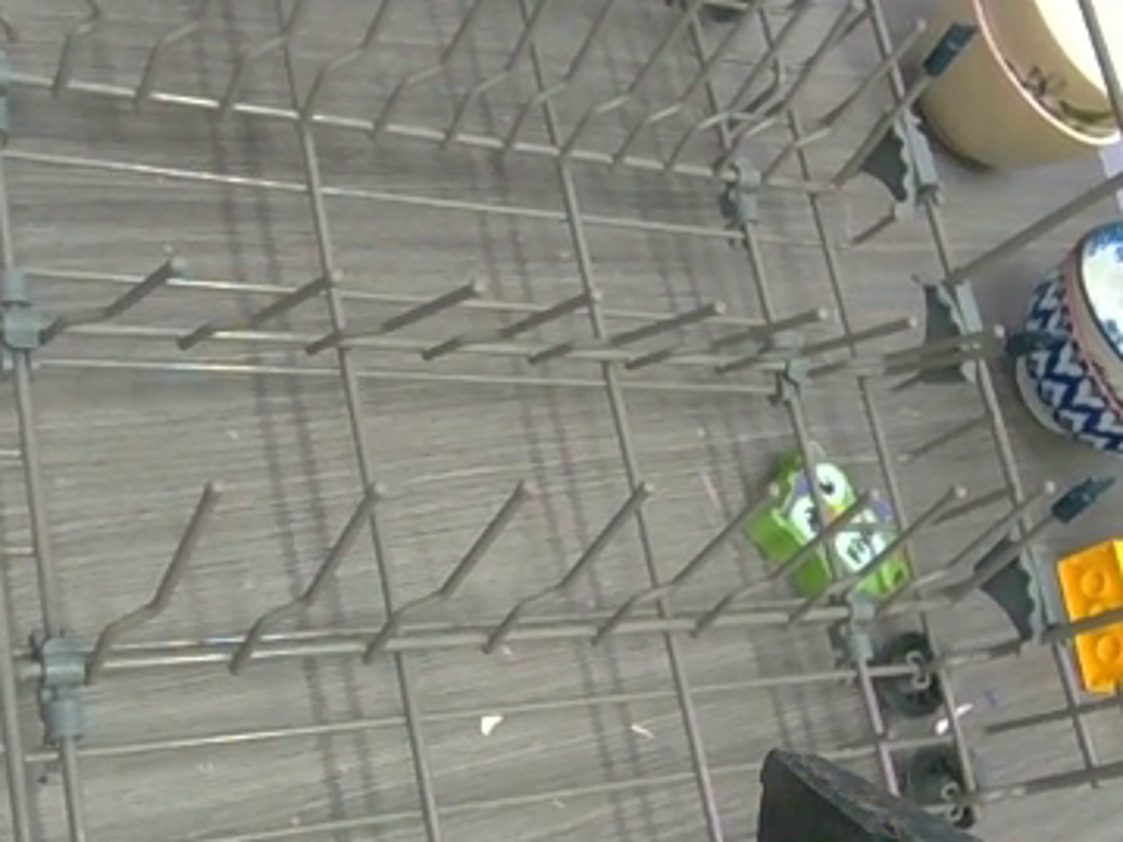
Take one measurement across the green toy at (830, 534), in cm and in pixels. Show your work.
Real span ≈ 6.9 cm
Edges: (773, 477), (888, 592)
Span in pixels = sqrt((888 - 773)^2 + (592 - 477)^2) = 163 px
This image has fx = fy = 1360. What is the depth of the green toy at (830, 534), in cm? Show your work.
Depth = focal length * real span / span in pixels = 1360 * 6.9 / 163 = 57.6 cm
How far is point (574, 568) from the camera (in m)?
0.497
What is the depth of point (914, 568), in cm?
56.7
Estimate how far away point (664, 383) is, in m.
0.555
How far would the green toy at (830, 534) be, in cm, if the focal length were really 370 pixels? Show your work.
Depth = focal length * real span / span in pixels = 370 * 6.9 / 163 = 15.7 cm
